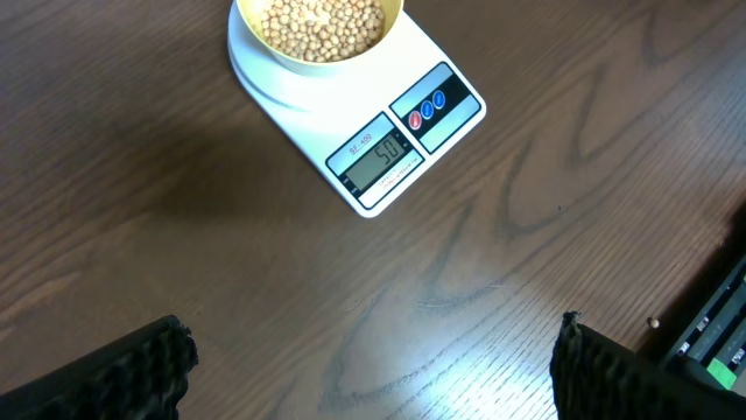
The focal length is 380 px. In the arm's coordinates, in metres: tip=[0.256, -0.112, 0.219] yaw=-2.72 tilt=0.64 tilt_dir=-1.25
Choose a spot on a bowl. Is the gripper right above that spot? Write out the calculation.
Bowl: pixel (304, 68)
Where the gripper would land: (352, 299)
Gap right in the image ≈ -0.040 m
Gap up in the image ≈ 0.165 m
Image right, in the arm's axes = (cos(yaw), sin(yaw)) = (cos(-2.72), sin(-2.72)) = (-0.912, -0.409)
Image up, in the arm's axes = (-sin(yaw), cos(yaw)) = (0.409, -0.912)
Move = gap right · image right + gap up · image up = -0.040 · (-0.912, -0.409) + 0.165 · (0.409, -0.912) = (0.104, -0.134) m
Target = tip + move = (0.256, -0.112) + (0.104, -0.134) = (0.360, -0.246) m
Distance to move = √(0.104² + (-0.134)²) = 0.170 m
Lined up (within 0.02 m)? 0.170 ≥ 0.02, so no
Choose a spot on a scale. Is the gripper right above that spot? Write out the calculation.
Scale: pixel (374, 120)
Where the gripper would land: (352, 299)
Gap right in the image ≈ 0.014 m
Gap up in the image ≈ 0.149 m
Image right, in the arm's axes = (cos(yaw), sin(yaw)) = (cos(-2.72), sin(-2.72)) = (-0.912, -0.409)
Image up, in the arm's axes = (-sin(yaw), cos(yaw)) = (0.409, -0.912)
Move = gap right · image right + gap up · image up = 0.014 · (-0.912, -0.409) + 0.149 · (0.409, -0.912) = (0.048, -0.142) m
Target = tip + move = (0.256, -0.112) + (0.048, -0.142) = (0.304, -0.254) m
Distance to move = √(0.048² + (-0.142)²) = 0.150 m
Lined up (within 0.02 m)? 0.150 ≥ 0.02, so no
